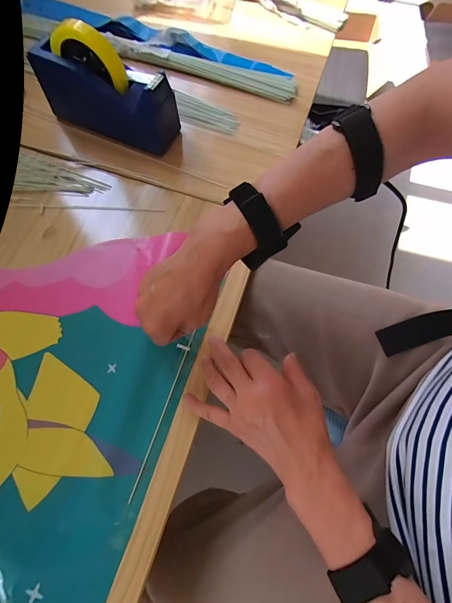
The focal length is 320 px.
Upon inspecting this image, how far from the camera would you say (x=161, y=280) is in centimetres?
30.0

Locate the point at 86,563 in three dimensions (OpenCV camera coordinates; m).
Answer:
(-0.139, 0.262, 0.318)

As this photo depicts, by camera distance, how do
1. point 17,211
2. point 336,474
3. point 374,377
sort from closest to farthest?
point 336,474, point 374,377, point 17,211

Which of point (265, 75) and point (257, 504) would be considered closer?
point (257, 504)

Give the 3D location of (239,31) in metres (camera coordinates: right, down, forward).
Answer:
(0.025, -0.525, 0.619)

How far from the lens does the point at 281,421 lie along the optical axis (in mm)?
293

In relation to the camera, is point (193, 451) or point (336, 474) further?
point (193, 451)

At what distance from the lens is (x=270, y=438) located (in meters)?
0.295

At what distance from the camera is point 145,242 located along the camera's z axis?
444mm

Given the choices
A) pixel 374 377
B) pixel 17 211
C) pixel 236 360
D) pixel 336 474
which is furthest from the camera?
pixel 17 211

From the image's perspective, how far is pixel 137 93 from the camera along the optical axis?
1.424 feet

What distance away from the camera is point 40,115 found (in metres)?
0.525

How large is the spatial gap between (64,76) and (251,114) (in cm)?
28.5

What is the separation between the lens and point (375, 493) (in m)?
0.327

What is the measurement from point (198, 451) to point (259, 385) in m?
0.316

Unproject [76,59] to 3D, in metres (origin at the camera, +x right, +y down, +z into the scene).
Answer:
(-0.210, -0.340, 0.447)

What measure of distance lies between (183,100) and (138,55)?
0.135 meters

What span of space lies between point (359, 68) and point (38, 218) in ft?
4.372

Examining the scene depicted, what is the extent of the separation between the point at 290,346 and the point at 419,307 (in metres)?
0.171

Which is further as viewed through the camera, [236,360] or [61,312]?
[61,312]

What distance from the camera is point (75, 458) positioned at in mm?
346

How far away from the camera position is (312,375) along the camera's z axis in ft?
1.396

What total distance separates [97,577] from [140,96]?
0.555 m
